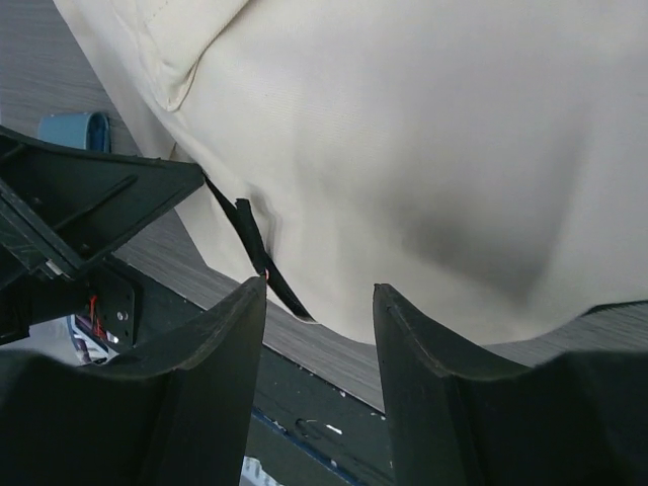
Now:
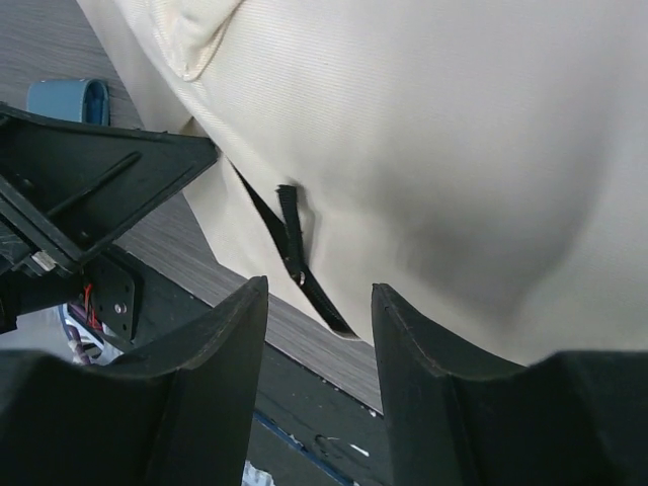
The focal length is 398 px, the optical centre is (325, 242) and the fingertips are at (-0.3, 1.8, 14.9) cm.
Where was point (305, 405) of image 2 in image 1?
[285, 392]
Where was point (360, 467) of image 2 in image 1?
[336, 445]
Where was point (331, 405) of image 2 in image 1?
[308, 390]
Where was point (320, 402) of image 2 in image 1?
[298, 388]
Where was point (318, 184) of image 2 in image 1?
[278, 195]
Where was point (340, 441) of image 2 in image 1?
[317, 423]
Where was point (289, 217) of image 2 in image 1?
[247, 224]
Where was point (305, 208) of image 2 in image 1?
[265, 216]
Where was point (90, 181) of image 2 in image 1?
[92, 200]
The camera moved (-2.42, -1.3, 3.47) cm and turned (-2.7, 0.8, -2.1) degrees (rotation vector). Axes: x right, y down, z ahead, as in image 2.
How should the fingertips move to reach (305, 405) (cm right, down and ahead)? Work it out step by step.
In image 1: (285, 392)
Lens distortion: small
Without the rotation = (285, 392) rotated by (2.7, -0.8, 2.1) degrees = (275, 370)
Disparity in y = 370 - 405 = -35 px
Pixels from centre = 370 - 242 = 128 px
Depth = (focal length · move down - pixels from centre · move ahead) / disparity = (398 · (-1.3) - 128 · 3.47) / (-35) = (-517.4 - 444.16) / (-35) = -961.56 / (-35) = 27.5 cm
Right of the camera = (x - centre x) · depth / focal length = (305 - 325) · 27.5 / 398 = -1.4 cm
Down from the camera = (y - centre y) · depth / focal length = (405 - 242) · 27.5 / 398 = 11.3 cm
Offset = (right, down, depth) - fingertips = (-1.4, 11.3, 27.5) - (-0.3, 1.8, 14.9) = (-1.1, 9.5, 12.6) cm
Between the fingers? no
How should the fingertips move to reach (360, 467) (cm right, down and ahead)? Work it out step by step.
In image 1: (336, 445)
Lens distortion: small
Without the rotation = (336, 445) rotated by (2.7, -0.8, 2.1) degrees = (323, 422)
Disparity in y = 422 - 467 = -45 px
Pixels from centre = 422 - 242 = 180 px
Depth = (focal length · move down - pixels from centre · move ahead) / disparity = (398 · (-1.3) - 180 · 3.47) / (-45) = (-517.4 - 624.6) / (-45) = -1142 / (-45) = 25.4 cm
Right of the camera = (x - centre x) · depth / focal length = (360 - 325) · 25.4 / 398 = 2.2 cm
Down from the camera = (y - centre y) · depth / focal length = (467 - 242) · 25.4 / 398 = 14.4 cm
Offset = (right, down, depth) - fingertips = (2.2, 14.4, 25.4) - (-0.3, 1.8, 14.9) = (2.5, 12.6, 10.5) cm
Between the fingers? no
